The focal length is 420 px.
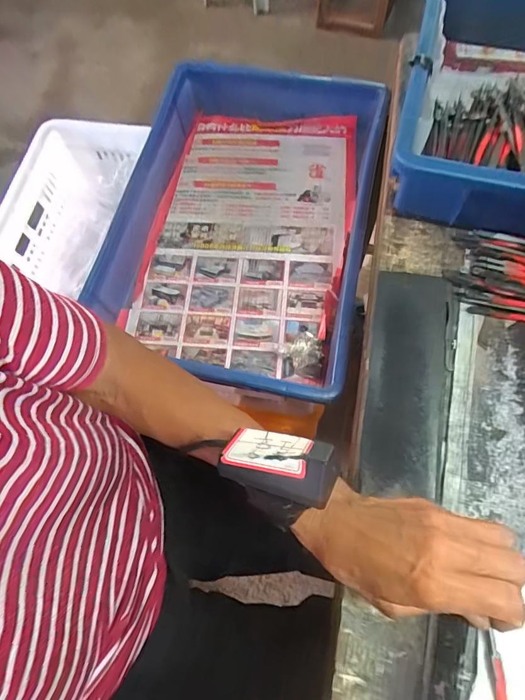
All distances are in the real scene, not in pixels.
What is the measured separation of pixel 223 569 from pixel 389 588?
0.928 feet

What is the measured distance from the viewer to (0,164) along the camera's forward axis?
125.9 cm

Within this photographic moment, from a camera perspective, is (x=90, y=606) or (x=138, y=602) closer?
(x=90, y=606)

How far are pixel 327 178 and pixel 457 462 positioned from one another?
39.2 centimetres

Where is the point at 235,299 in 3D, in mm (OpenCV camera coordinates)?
(-32, -61, 500)

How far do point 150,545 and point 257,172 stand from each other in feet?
1.51

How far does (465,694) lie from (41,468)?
10.94 inches

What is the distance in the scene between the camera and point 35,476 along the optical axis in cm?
25.2

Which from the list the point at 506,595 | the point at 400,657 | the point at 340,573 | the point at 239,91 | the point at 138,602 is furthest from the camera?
the point at 239,91

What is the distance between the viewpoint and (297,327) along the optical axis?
479mm

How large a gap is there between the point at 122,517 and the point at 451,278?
1.135ft

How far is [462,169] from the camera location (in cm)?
32.0

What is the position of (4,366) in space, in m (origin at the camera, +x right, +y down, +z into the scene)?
(-0.150, 0.010, 0.242)

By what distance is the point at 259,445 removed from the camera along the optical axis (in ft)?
0.83

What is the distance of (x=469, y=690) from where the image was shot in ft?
0.76

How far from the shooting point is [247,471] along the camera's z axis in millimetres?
248

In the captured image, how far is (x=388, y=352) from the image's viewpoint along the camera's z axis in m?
0.34

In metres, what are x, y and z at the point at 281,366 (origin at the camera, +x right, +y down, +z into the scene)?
(0.022, 0.018, 0.468)

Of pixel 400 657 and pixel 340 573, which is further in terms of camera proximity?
pixel 400 657

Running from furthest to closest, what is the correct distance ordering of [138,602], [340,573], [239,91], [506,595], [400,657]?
[239,91], [138,602], [400,657], [340,573], [506,595]

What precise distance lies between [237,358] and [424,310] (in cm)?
20.9

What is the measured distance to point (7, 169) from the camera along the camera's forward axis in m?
1.26

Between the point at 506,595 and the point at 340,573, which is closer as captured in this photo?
the point at 506,595
